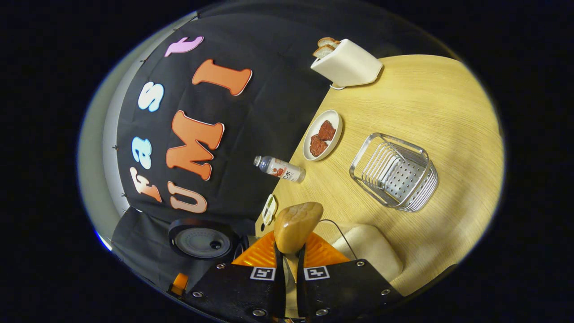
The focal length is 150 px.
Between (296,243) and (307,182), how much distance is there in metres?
0.40

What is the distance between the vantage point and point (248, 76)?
0.52 meters

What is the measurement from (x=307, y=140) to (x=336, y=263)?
51.8 centimetres

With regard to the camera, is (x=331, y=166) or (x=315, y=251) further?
(x=331, y=166)

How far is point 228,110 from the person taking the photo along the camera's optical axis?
1.927 ft

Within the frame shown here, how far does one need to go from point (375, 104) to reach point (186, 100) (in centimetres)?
77.6

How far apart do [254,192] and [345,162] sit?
619 mm

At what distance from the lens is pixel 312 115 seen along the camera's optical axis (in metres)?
0.65

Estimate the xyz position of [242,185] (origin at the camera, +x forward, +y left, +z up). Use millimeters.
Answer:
(787, 253, -137)

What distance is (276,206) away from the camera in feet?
2.12

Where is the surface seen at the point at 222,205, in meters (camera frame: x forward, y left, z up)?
(0.819, 0.410, -0.295)

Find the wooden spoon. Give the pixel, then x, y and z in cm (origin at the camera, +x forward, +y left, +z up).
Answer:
(297, 230), at (8.8, -0.7, -5.1)

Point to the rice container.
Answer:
[371, 251]

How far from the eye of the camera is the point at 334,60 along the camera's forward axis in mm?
259

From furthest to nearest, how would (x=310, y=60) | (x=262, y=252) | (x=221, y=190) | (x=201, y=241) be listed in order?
(x=221, y=190)
(x=310, y=60)
(x=201, y=241)
(x=262, y=252)

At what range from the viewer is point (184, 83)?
46.7cm

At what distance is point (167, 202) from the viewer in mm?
691

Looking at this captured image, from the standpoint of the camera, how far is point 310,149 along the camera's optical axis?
0.52 metres

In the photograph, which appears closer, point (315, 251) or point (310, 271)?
point (310, 271)
